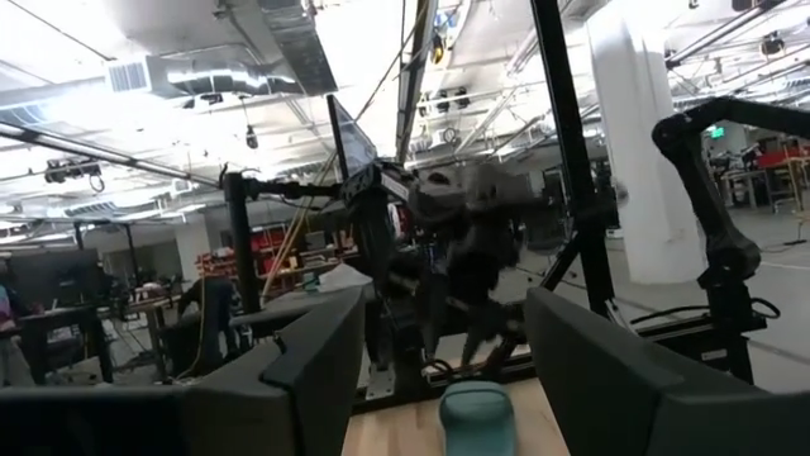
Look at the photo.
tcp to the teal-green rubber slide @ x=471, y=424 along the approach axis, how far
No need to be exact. around 25 cm
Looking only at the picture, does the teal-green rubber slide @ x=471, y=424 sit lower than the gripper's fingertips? yes
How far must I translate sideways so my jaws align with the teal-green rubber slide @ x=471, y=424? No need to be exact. right 6 cm
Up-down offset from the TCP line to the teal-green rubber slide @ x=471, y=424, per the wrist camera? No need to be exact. down 29 cm
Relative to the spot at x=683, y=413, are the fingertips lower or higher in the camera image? higher
